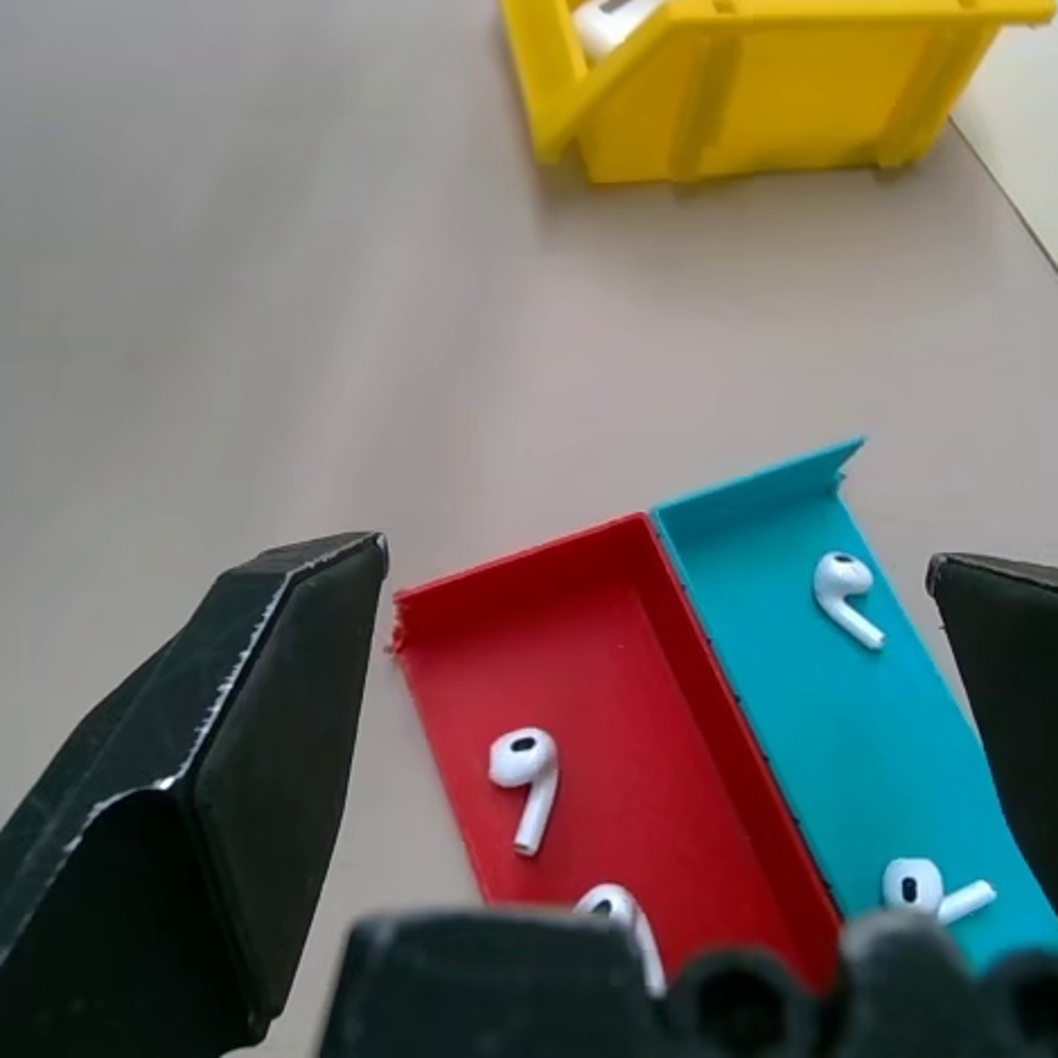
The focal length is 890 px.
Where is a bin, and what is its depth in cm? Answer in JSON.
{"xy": [768, 68], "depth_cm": 30.1}
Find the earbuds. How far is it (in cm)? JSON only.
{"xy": [524, 774], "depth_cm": 23.7}
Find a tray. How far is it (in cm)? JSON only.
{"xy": [567, 639], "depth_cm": 26.3}
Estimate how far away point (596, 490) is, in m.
0.287
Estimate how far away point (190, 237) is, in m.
0.310
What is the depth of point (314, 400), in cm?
28.9
